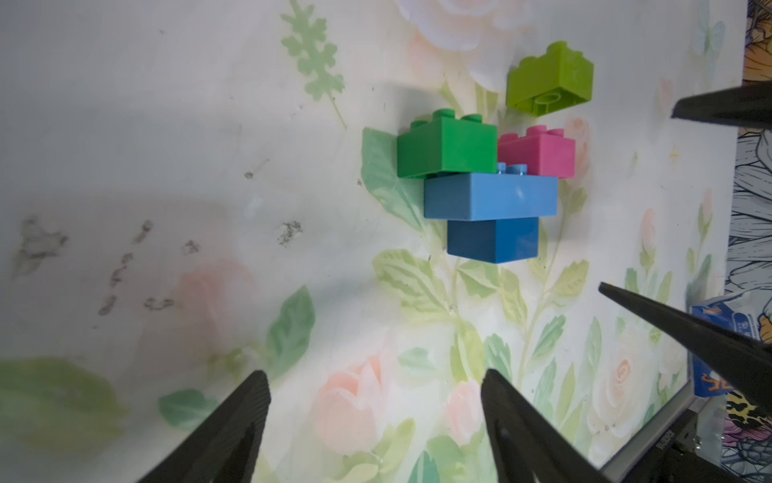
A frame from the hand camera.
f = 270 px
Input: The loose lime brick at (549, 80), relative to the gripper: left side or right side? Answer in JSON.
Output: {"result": "right"}
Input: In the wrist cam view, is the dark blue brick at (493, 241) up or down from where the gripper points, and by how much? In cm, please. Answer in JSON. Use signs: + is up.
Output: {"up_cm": 2.6}
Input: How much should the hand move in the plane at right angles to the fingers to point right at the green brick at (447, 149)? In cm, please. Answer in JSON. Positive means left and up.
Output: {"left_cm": -2.8, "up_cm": 6.7}
